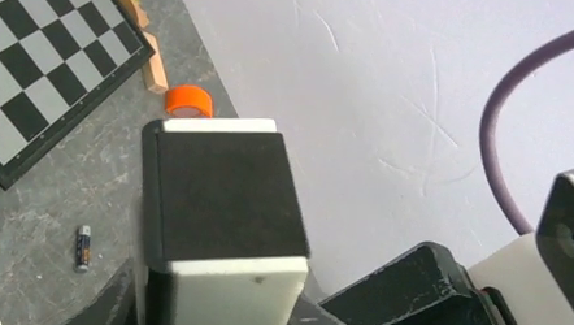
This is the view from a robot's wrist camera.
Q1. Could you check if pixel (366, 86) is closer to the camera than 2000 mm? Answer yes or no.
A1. Yes.

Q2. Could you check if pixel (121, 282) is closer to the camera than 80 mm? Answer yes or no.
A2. No.

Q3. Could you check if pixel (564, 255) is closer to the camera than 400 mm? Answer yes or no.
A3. Yes.

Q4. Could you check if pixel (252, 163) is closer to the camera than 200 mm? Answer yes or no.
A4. Yes.

